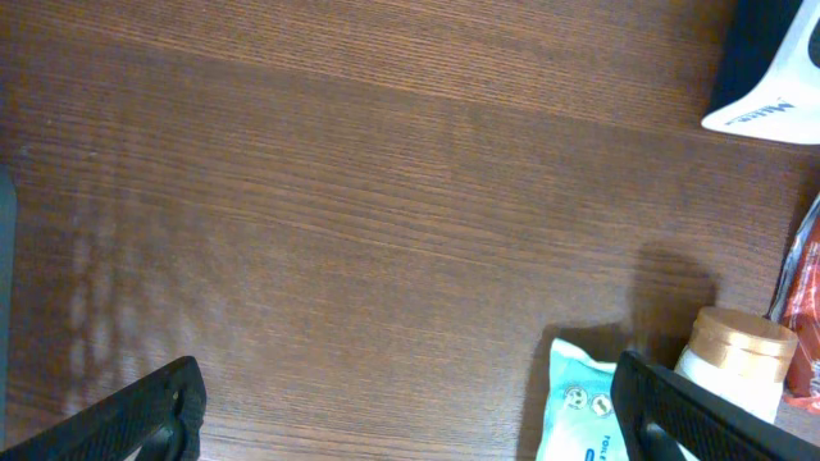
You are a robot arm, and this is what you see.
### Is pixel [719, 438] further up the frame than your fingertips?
No.

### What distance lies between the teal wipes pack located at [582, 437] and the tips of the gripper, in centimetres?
22.2 cm.

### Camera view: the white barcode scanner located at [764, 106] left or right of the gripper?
Right.

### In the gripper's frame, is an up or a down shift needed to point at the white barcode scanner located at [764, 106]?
Up.

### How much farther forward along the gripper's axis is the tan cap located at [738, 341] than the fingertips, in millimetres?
117 mm.

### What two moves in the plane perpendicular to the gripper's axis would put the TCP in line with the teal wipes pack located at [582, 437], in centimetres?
Right: 10.9 cm, down: 16.1 cm.

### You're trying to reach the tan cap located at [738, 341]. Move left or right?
Right.

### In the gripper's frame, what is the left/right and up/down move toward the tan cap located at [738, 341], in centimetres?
Right: 19.2 cm, down: 9.1 cm.

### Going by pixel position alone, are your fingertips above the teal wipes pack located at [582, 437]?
Yes.

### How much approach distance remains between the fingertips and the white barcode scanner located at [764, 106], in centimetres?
16.3 cm.

